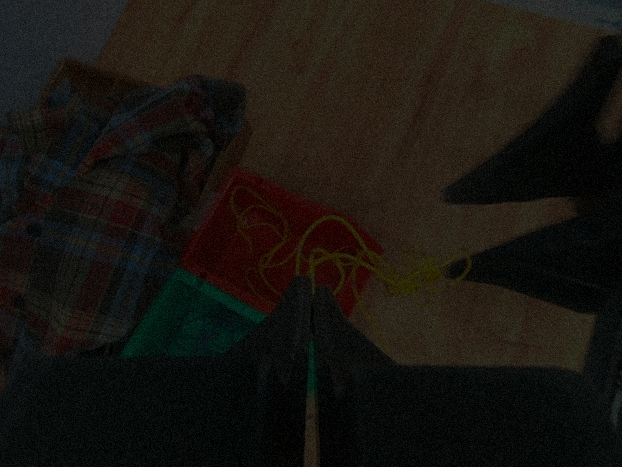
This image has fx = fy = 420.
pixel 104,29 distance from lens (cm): 58.6
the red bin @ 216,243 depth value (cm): 47.1
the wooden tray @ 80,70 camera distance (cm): 53.4
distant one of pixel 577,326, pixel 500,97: pixel 500,97
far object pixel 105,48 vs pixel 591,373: pixel 105,48
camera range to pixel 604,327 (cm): 44.5
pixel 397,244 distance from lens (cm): 48.5
